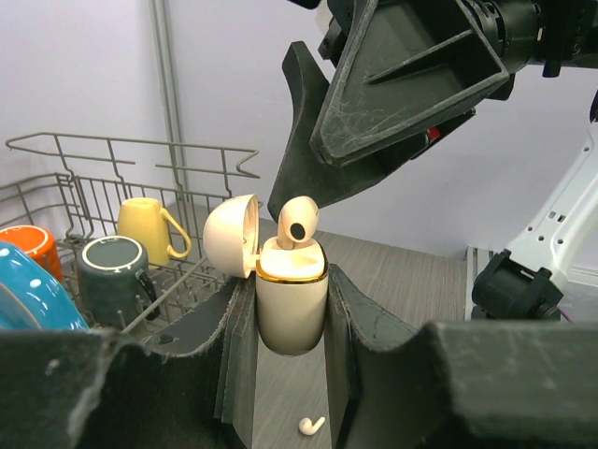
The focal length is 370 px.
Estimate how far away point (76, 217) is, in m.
0.724
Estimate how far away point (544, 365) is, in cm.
3.2
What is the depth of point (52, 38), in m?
0.629
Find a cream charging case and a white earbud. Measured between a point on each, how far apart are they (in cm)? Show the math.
Cream charging case: at (291, 276), depth ≈ 10.6 cm
White earbud: at (308, 427), depth ≈ 39.2 cm
Offset in the image plane ≈ 20.2 cm
Depth offset = 39.2 - 10.6 = 28.6 cm
Distance = sqrt(offset in the image plane^2 + depth offset^2) = sqrt(20.2^2 + 28.6^2) = 35.0 cm
